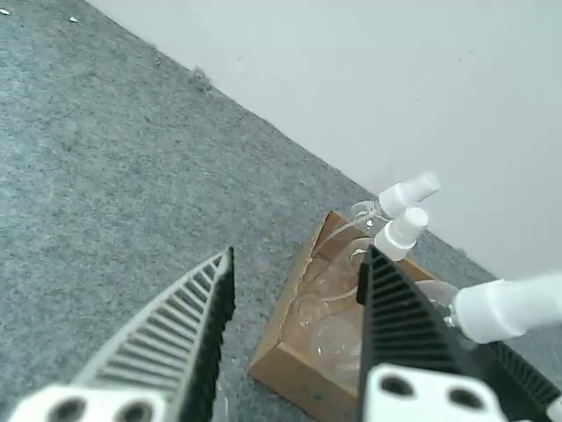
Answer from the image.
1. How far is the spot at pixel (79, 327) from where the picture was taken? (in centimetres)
24.1 cm
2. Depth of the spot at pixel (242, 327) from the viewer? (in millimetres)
284 mm
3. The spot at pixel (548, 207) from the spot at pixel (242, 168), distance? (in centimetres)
35.7 cm
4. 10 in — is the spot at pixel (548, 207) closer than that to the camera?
nope
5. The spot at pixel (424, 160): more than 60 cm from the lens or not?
nope
